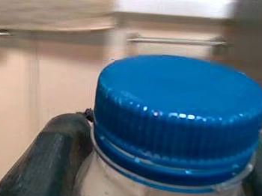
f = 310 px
Input: For a two-finger grasp, how wide is the blue cap seen at 181,106? Tell me briefly.
Output: 3.5 centimeters
